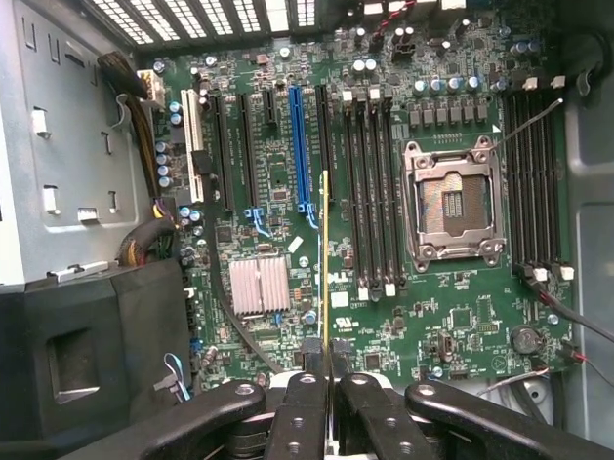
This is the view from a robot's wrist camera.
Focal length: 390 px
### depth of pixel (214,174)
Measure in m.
~0.30 metres

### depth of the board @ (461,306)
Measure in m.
~0.31 metres

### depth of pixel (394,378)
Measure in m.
~0.31 metres

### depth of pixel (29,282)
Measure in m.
~0.17 metres

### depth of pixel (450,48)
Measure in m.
~0.30 metres

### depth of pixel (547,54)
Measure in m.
~0.30 metres

